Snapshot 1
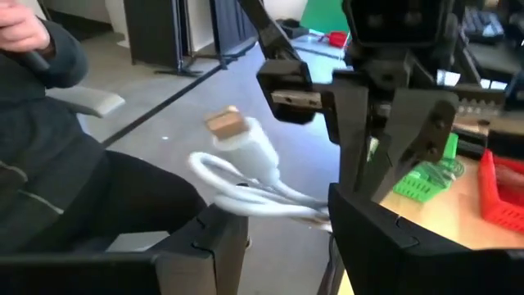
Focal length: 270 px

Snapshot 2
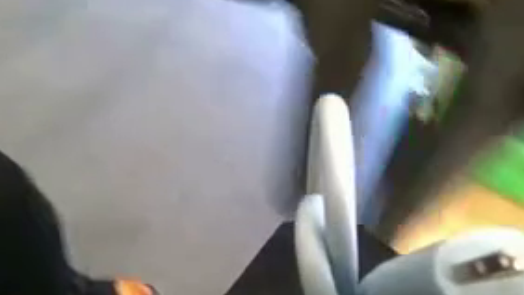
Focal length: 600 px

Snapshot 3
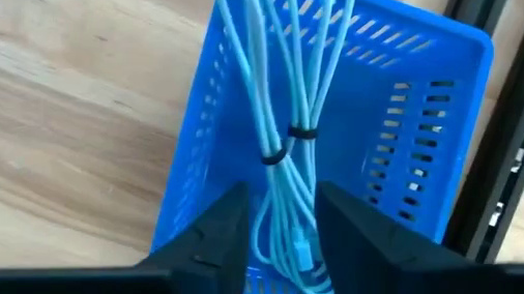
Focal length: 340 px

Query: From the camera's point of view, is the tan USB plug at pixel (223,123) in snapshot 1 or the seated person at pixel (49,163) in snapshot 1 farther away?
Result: seated person
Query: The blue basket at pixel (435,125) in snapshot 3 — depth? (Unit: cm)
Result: 16.1
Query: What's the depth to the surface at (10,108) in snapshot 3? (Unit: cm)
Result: 16.3
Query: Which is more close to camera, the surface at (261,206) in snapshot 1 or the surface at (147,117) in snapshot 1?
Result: surface at (261,206) in snapshot 1
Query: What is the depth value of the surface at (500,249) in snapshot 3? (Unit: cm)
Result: 22.3
